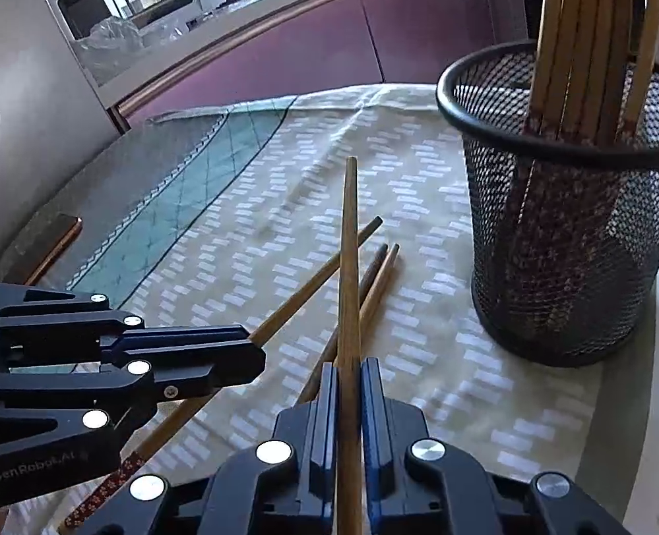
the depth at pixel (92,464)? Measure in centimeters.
About 8.8 cm from the camera.
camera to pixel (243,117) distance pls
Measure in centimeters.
Around 38.4 cm.
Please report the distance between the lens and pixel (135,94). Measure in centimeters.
That's 60.6 cm.
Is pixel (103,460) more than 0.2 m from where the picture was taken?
No
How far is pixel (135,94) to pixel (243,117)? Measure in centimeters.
Best guess: 37.0 cm.
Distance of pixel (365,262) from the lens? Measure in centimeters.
21.1 cm or so.
